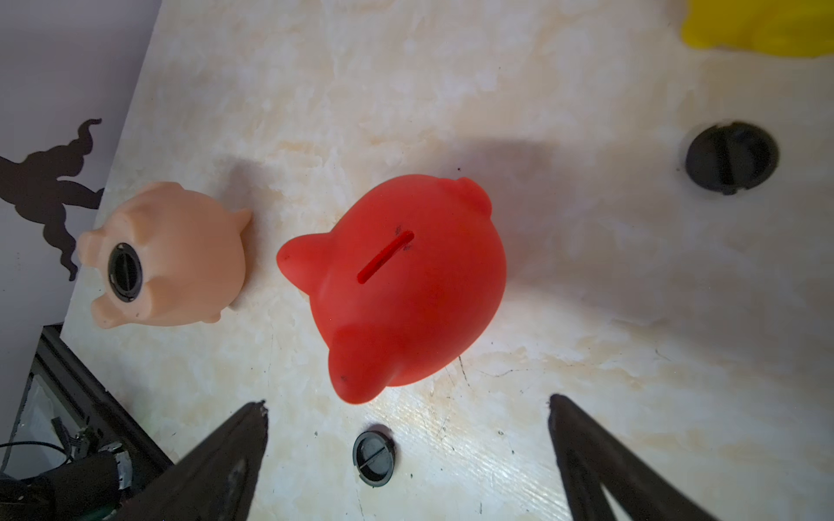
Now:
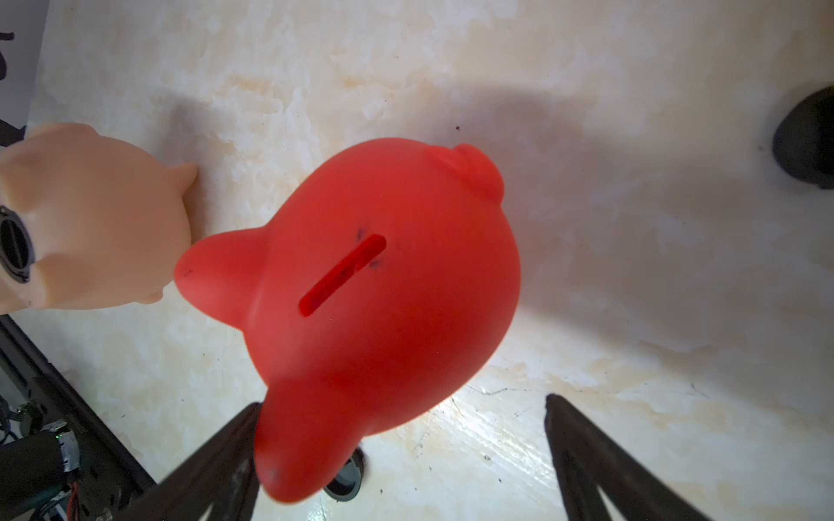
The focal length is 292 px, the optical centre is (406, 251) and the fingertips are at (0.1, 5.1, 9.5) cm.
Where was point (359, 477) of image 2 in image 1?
[391, 464]
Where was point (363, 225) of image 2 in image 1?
[399, 225]
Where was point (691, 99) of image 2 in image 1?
[625, 139]
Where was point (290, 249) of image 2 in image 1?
[349, 244]
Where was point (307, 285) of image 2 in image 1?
[362, 264]
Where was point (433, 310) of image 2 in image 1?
[451, 279]
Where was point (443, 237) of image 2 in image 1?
[454, 232]
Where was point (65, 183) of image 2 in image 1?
[167, 224]
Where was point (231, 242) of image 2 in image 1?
[310, 241]
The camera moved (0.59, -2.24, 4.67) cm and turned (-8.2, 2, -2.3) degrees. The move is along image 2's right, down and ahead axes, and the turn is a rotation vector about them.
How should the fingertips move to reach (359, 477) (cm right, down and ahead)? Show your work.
Match in image 1: (391, 464)
Lens distortion: small
Without the rotation = (391, 464) rotated by (8.2, -2, 2.3) degrees = (375, 405)
Shift in y = 405 - 477 = -72 px
Pixels from centre = 405 - 251 = 154 px
Depth = (focal length * move down - pixels from centre * move ahead) / shift = (292 * (-2.24) - 154 * 4.67) / (-72) = (-654.08 - 719.18) / (-72) = -1373.26 / (-72) = 19.1 cm
Right of the camera: about -3.0 cm
Down from the camera: about 13.9 cm
Offset = (right, down, depth) - fingertips = (-3.0, 13.9, 19.1) - (0.1, 5.1, 9.5) = (-3.1, 8.8, 9.6) cm
Between the fingers? no
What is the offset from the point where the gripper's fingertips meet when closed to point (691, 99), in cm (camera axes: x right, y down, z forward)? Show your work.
Match in image 1: (625, 139)
Lens distortion: small
Without the rotation = (625, 139) rotated by (8.2, -2, 2.3) degrees = (628, 101)
Shift in x = 628 - 691 = -63 px
Pixels from centre = 628 - 406 = 222 px
Depth = (focal length * move right - pixels from centre * move ahead) / shift = (292 * 0.59 - 222 * 4.67) / (-63) = (172.28 - 1036.74) / (-63) = -864.46 / (-63) = 13.7 cm
Right of the camera: about 13.5 cm
Down from the camera: about -6.7 cm
Offset = (right, down, depth) - fingertips = (13.5, -6.7, 13.7) - (0.1, 5.1, 9.5) = (13.4, -11.8, 4.2) cm
Between the fingers? no
